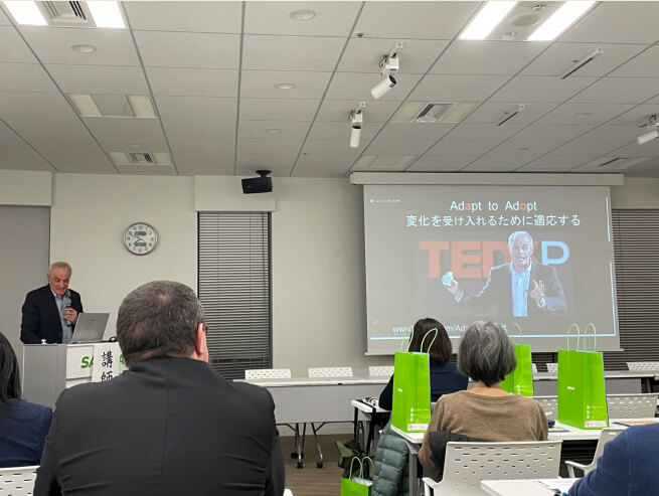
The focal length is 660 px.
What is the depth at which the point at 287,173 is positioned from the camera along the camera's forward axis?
8.45 m

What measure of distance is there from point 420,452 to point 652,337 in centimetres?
722

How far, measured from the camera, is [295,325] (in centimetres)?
851

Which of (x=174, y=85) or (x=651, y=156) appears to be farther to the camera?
(x=651, y=156)

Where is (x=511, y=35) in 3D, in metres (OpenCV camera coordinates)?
(1.21, -1.41, 4.39)

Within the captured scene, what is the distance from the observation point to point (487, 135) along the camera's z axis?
684cm

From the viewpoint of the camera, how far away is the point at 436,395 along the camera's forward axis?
12.8 ft

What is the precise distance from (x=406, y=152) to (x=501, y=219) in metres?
1.89

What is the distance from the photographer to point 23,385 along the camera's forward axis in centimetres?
499

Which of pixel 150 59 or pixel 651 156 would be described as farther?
pixel 651 156

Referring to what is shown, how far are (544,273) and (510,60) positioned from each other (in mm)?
4313

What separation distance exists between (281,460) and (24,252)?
296 inches

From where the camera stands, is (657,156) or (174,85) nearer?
(174,85)

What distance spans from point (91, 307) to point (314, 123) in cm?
385

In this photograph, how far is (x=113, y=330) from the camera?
8.00 m

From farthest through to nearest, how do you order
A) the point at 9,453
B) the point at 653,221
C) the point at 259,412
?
1. the point at 653,221
2. the point at 9,453
3. the point at 259,412

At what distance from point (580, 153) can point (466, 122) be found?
6.73 feet

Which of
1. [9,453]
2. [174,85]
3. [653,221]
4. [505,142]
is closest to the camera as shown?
[9,453]

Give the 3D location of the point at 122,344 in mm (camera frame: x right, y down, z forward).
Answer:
(-460, 214, 1468)

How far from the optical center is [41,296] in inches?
236

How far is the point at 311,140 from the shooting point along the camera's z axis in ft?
22.6

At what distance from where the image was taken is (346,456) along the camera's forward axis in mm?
3939

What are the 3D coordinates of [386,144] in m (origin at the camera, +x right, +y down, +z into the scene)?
(0.62, -1.11, 7.09)
